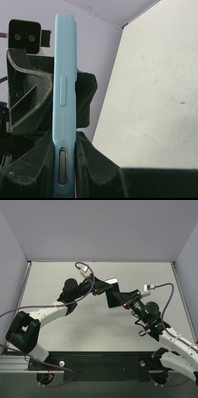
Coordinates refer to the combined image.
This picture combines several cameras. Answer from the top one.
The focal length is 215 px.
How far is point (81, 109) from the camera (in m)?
0.182
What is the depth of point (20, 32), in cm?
27.4
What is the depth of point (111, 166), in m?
0.084
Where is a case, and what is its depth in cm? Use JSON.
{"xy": [64, 60], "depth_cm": 12.4}
